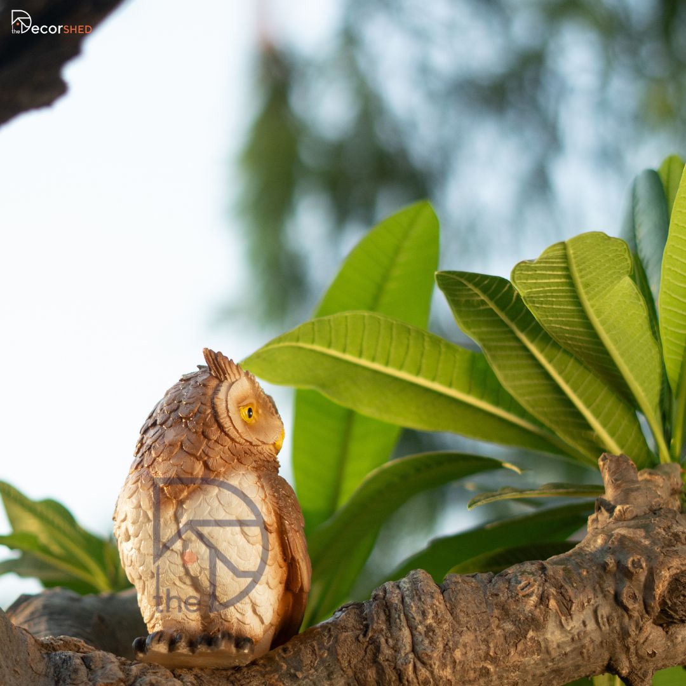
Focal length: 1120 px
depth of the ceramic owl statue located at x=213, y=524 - 453 millimetres
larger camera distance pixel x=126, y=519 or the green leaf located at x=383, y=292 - The green leaf located at x=383, y=292
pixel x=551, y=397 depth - 567 millimetres
